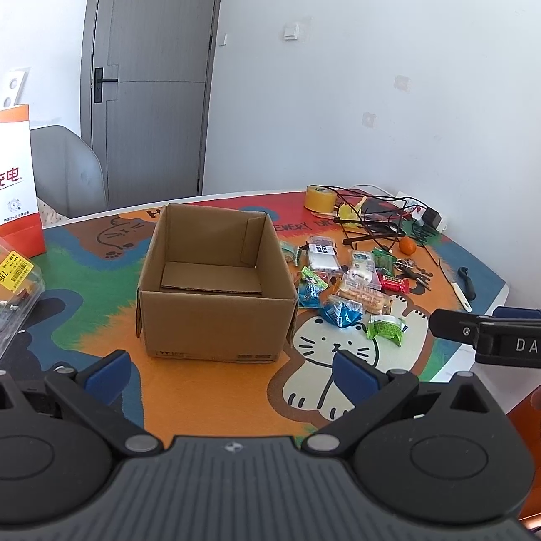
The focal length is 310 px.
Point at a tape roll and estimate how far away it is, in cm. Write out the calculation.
Position in the image: (320, 199)
Edge pixels: (305, 196), (335, 202)
Size in pixels = √((335 − 305)² + (202 − 196)²) = 31 px
Real size ≈ 7.4 cm
Distance from the camera = focal length × real size ÷ size in pixels = 310 × 7.4 ÷ 31 = 74.0 cm
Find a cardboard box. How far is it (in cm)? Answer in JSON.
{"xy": [193, 311], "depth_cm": 28.2}
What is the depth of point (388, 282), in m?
0.479
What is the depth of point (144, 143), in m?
1.825
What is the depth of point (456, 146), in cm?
66.2
